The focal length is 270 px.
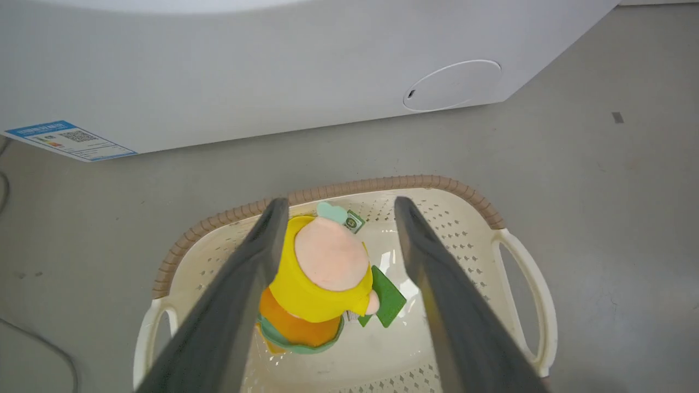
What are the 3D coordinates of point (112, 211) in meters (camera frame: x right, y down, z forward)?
(-0.344, 0.032, 0.390)

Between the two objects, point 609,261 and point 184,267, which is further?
point 609,261

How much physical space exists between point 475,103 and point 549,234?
0.219 m

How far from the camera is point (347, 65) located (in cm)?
25.7

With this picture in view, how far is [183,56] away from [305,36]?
0.334 feet

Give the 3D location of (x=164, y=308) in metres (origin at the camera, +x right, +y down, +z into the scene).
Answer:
(-0.147, 0.097, 0.216)

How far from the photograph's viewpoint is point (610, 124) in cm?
41.9

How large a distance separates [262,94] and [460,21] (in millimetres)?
200

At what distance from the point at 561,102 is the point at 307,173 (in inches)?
16.86

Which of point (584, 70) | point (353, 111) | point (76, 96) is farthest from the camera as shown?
point (584, 70)

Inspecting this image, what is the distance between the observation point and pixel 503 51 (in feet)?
0.865

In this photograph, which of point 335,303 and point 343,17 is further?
point 335,303

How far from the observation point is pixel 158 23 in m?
0.183

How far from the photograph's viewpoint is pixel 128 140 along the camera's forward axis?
1.144ft

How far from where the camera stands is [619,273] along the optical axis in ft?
1.205

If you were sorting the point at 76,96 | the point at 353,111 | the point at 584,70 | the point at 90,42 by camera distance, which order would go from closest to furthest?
the point at 90,42 < the point at 76,96 < the point at 353,111 < the point at 584,70

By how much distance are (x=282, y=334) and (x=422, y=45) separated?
0.999 feet

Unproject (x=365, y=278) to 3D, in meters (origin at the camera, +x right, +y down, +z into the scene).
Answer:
(0.020, 0.085, 0.257)

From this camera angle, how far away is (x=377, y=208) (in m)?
0.298

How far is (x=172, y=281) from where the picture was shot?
0.226m

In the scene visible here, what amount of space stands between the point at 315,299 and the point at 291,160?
22.4 centimetres

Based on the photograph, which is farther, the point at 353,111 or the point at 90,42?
the point at 353,111

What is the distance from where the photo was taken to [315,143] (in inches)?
16.02
